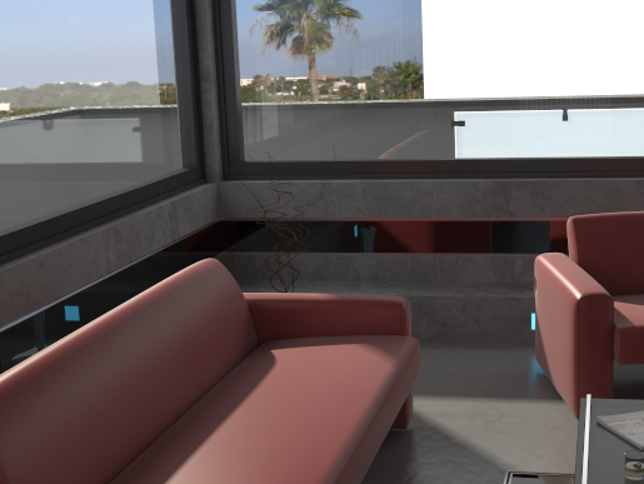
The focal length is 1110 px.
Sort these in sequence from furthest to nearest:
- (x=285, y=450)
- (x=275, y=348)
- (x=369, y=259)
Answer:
1. (x=369, y=259)
2. (x=275, y=348)
3. (x=285, y=450)

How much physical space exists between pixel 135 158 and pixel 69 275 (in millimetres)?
1293

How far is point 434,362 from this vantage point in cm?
649

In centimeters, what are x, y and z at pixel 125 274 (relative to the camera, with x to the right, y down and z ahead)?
(-106, 18, 607)

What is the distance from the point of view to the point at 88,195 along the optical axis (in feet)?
19.6

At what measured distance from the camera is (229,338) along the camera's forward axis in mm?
5030

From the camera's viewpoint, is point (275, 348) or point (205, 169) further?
point (205, 169)

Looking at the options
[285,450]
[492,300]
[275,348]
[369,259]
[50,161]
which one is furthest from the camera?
[369,259]

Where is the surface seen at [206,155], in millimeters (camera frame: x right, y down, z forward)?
(-763, -574, 7439)

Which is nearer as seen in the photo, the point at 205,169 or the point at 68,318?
the point at 68,318

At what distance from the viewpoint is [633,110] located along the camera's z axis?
6879 millimetres

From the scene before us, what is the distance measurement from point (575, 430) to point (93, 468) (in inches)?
99.8

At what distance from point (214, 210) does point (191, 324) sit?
276 cm

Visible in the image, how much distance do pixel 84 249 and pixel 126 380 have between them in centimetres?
168

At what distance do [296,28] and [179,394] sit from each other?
3.55 m

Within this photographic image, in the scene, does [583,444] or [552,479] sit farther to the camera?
[552,479]

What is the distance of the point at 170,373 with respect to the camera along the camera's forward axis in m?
4.39

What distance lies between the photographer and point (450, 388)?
19.7ft

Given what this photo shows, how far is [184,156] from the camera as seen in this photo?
7292mm

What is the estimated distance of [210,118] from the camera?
7384 mm

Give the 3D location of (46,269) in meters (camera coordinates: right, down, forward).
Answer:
(-1.28, 0.13, 5.23)

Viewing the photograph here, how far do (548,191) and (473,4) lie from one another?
1283mm

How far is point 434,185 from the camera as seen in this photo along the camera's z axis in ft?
23.3
